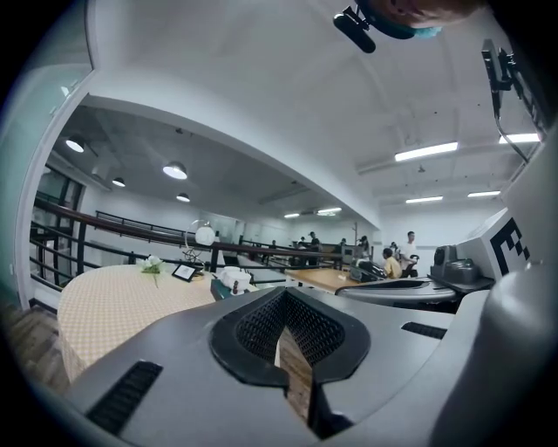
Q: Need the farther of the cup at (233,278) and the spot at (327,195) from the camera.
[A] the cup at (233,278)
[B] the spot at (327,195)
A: [B] the spot at (327,195)
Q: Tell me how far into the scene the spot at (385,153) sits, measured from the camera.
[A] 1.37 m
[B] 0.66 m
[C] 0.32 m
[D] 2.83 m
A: [D] 2.83 m
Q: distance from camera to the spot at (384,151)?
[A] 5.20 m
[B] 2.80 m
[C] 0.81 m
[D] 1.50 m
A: [B] 2.80 m
